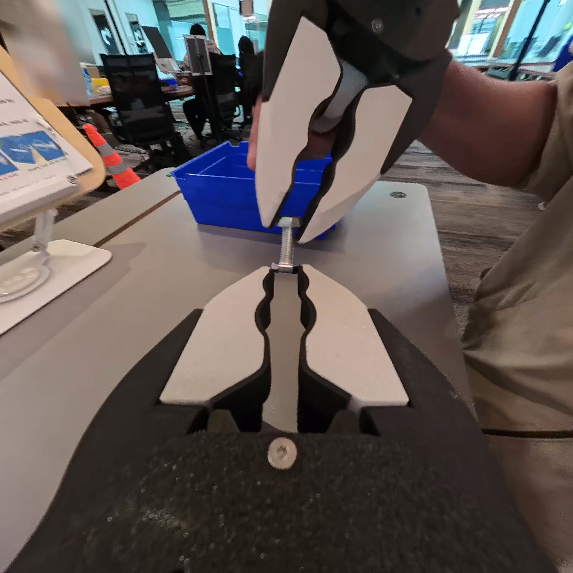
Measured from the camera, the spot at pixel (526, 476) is 204 mm away.
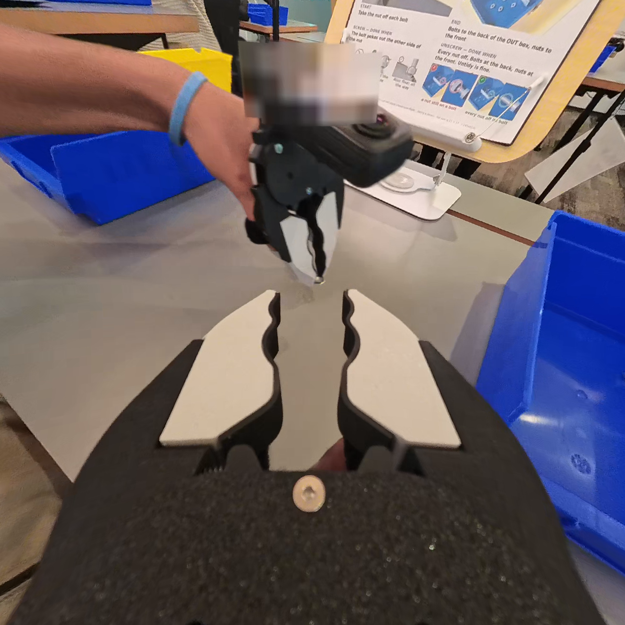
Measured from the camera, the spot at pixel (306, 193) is 218 mm away.
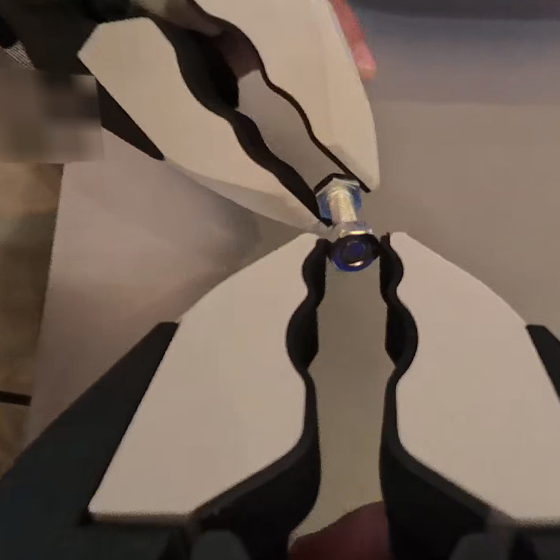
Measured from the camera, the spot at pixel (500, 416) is 72 mm away.
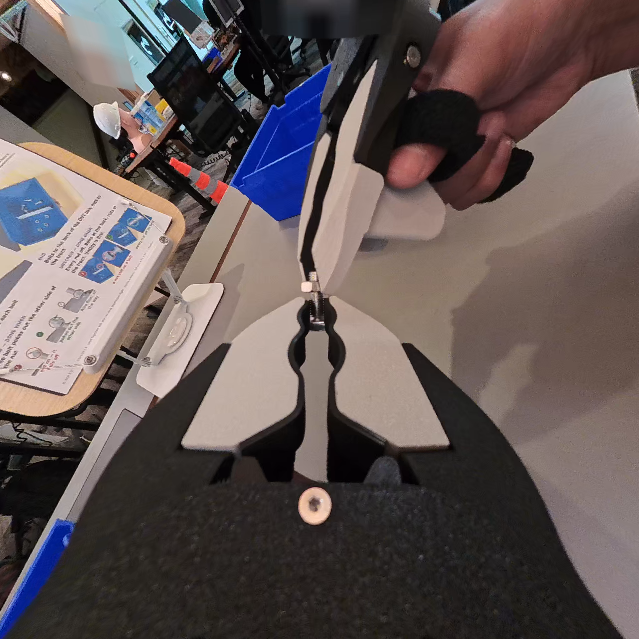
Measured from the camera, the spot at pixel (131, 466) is 59 mm away.
